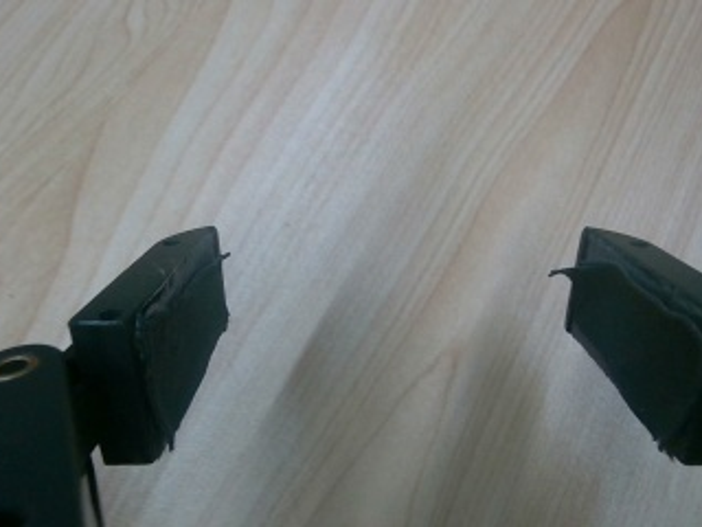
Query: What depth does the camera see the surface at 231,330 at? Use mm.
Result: Roughly 130 millimetres.
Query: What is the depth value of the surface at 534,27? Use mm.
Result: Roughly 157 millimetres.
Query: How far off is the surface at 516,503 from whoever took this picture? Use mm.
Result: Roughly 108 millimetres.
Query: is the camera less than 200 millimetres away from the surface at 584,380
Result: Yes.
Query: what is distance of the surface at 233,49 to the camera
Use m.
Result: Roughly 0.168 metres.
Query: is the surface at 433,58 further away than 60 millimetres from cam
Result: Yes.
